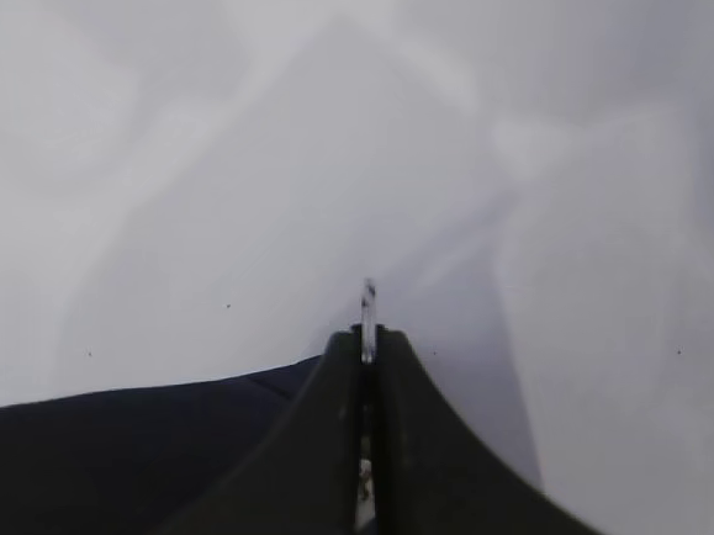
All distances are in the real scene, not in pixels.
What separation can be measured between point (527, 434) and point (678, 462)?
56mm

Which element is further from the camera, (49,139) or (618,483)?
(49,139)

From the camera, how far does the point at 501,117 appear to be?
0.269 m

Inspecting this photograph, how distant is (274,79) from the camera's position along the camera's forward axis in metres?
0.319

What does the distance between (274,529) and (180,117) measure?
313mm

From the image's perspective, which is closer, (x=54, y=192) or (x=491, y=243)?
(x=491, y=243)

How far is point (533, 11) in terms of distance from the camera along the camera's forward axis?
269mm

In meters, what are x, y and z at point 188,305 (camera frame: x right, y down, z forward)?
(-0.088, 0.019, 0.320)

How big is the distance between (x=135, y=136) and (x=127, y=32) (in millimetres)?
69

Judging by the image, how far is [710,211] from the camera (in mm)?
232

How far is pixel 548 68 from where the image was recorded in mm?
263

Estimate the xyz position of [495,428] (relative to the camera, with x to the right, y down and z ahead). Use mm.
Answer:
(59, 69, 261)

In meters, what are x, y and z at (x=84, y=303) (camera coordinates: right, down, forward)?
(-0.152, 0.020, 0.346)

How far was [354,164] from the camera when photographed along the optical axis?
0.973 feet

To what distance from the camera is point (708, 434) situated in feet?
0.743

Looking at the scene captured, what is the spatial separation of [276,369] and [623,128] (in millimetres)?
190

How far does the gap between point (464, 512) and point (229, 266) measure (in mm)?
263

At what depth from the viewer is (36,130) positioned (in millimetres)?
384

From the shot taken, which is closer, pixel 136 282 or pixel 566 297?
pixel 566 297

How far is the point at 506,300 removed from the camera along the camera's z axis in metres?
0.265

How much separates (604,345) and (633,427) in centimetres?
3.2
